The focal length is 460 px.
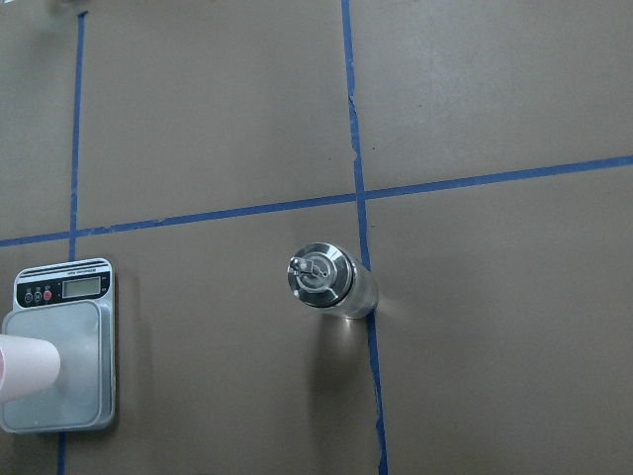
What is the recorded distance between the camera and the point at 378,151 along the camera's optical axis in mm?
547

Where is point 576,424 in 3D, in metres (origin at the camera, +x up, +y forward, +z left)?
(-0.185, 0.448, -0.254)

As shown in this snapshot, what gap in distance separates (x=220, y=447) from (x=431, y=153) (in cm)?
41.6

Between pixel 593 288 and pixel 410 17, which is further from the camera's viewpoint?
pixel 410 17

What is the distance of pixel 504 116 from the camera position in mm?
522

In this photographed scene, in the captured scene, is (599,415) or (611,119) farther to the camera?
(611,119)

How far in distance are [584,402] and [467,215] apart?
0.219 meters

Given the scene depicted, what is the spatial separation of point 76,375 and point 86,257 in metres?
0.154

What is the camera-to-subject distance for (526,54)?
1.737ft

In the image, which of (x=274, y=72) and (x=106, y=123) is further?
(x=106, y=123)

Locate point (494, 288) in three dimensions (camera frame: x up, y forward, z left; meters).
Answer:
(-0.056, 0.489, -0.188)

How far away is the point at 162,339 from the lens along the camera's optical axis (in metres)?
0.561

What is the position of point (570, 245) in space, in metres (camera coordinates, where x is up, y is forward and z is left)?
(-0.010, 0.481, -0.266)

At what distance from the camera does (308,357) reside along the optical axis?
51.8cm

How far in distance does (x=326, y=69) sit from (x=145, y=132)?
260 mm

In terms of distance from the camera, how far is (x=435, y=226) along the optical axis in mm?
515

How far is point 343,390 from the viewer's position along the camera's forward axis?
0.503 metres

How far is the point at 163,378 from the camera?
0.551 meters

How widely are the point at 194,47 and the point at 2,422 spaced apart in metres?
0.537

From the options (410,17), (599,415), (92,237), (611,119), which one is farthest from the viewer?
(92,237)

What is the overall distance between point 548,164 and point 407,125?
6.34 inches

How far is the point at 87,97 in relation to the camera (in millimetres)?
659

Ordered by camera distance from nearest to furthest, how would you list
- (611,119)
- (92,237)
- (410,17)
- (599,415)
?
(599,415)
(611,119)
(410,17)
(92,237)
